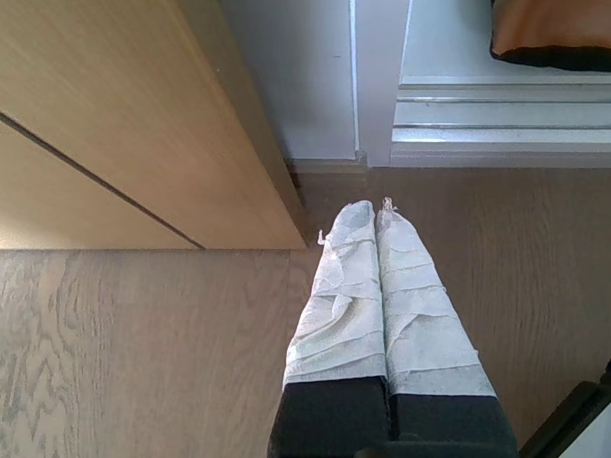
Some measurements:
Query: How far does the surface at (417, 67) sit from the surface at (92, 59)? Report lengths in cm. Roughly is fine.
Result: 55cm
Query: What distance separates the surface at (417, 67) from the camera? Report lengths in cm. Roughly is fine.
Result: 70cm
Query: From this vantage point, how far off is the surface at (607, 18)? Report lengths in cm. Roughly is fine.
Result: 58cm
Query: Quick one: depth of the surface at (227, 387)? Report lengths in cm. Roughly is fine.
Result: 67cm
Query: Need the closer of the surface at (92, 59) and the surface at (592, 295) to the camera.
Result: the surface at (92, 59)
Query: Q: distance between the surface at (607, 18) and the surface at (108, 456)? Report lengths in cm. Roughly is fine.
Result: 89cm
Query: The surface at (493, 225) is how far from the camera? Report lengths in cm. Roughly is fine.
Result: 70cm
